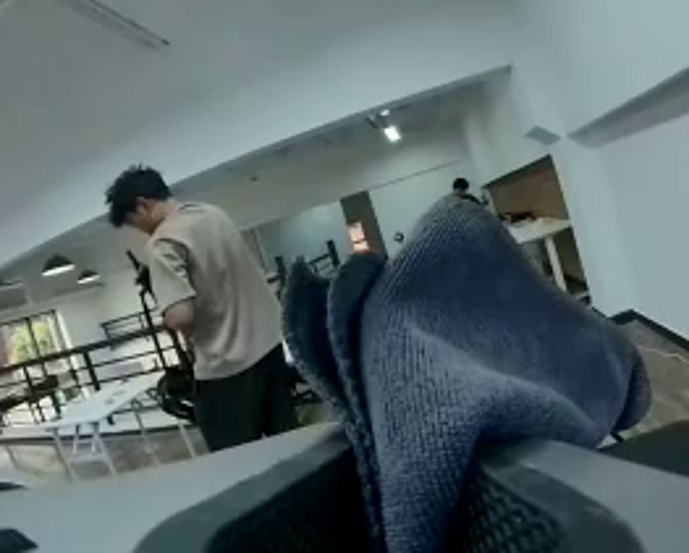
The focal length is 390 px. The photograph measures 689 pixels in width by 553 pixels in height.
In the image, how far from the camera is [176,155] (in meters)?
3.323

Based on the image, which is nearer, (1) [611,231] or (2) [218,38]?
(1) [611,231]

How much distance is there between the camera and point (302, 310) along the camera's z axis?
10.7 cm

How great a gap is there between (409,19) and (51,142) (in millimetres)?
3698

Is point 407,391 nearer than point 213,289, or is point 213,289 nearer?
point 407,391

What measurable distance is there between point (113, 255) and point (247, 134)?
8.224 feet

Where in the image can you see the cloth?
[454,339]

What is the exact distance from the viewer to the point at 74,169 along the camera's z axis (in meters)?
3.536

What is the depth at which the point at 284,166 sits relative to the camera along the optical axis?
486.2 cm

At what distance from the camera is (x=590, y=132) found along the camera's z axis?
235.1 centimetres

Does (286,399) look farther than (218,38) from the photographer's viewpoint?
No

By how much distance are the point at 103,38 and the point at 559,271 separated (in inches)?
185.40

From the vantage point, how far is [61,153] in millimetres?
3524

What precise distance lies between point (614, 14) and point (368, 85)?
1914mm

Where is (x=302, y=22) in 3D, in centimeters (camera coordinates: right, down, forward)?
(-39.5, -207.2, 288.2)

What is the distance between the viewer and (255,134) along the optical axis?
3.147 metres

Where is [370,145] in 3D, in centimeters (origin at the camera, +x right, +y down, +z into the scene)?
(29.8, -159.0, 463.0)

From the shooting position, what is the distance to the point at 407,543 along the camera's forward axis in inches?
3.64
